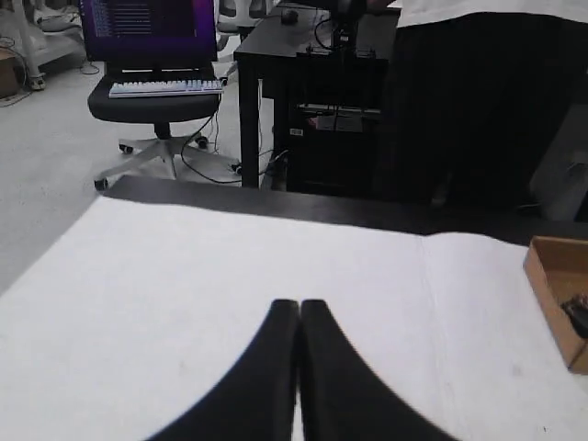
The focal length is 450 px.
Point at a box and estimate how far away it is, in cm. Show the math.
Pixel: (9, 84)
Opposite edges: (10, 52), (10, 96)
Size in the image = 96 - 52 = 44 px
Physical size ≈ 22.5 cm
Distance from the camera = focal length * physical size / size in the image = 450 * 22.5 / 44 = 230.1 cm
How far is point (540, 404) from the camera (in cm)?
33.8
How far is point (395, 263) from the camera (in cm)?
45.8
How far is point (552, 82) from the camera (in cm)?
63.1
